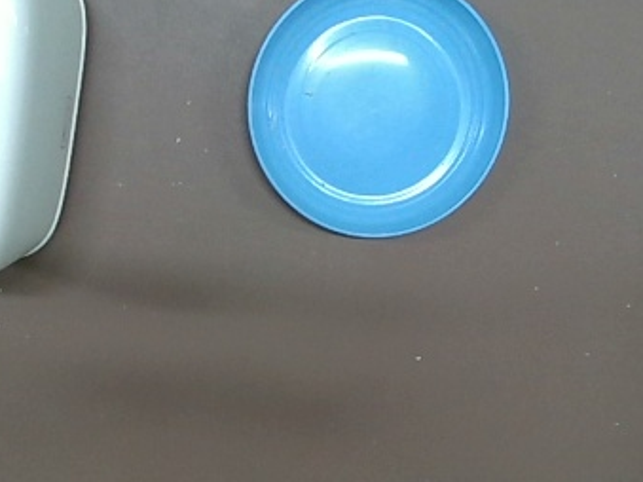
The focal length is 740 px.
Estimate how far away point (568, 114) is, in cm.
58.8
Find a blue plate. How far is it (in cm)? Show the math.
Location: (380, 84)
Endpoints: (249, 104), (507, 104)
Apparent span = 507 - 249 = 258 px
Actual span ~ 19.7 cm
Depth = focal length * actual span / apparent span = 740 * 19.7 / 258 = 56.5 cm
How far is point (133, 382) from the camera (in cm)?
62.3
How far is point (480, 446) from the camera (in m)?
0.649
